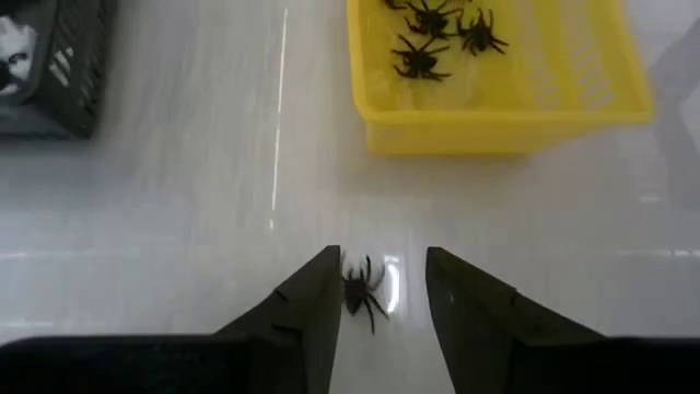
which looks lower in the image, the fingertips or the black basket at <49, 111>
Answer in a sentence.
In the image, the fingertips appear lower than the black basket at <49, 111>.

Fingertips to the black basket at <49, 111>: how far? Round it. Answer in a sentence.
The Euclidean distance from the gripper fingertips to the black basket at <49, 111> is 5 inches.

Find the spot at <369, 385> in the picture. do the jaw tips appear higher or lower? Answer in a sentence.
The jaw tips are higher in the picture.

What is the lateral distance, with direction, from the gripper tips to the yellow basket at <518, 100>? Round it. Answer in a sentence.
Compared with the fingertips, the yellow basket at <518, 100> sits off to the side by 3 inches right.

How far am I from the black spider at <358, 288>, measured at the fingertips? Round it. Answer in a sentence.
The gap from the gripper tips to the black spider at <358, 288> is around 2 inches.

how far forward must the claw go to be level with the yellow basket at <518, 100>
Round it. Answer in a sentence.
The forward distance from the fingertips along the tool axis to the yellow basket at <518, 100> is 4 inches.

